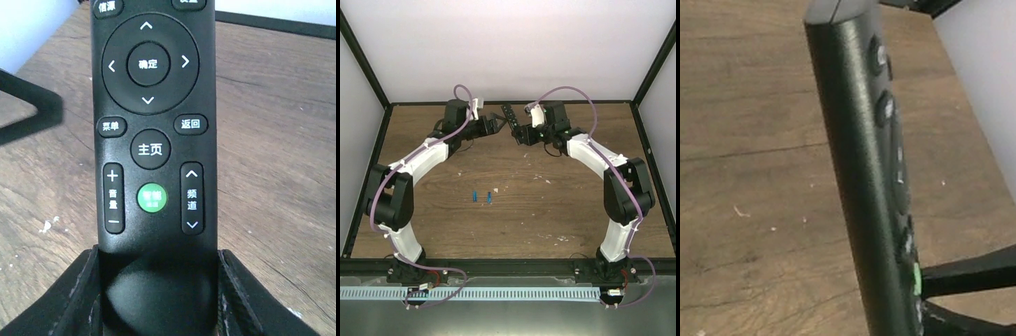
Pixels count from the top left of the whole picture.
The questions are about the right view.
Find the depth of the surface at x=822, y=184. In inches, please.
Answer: 17.1 inches, roughly.
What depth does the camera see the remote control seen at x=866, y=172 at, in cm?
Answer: The depth is 11.1 centimeters.
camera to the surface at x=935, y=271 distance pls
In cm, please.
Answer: The camera is 17.7 centimeters from the surface at x=935, y=271.
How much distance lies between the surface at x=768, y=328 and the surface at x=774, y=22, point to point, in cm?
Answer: 27.1 centimeters or so.
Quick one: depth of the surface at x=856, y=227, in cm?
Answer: It's about 11.9 centimeters away.
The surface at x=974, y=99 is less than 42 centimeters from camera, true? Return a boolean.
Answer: false
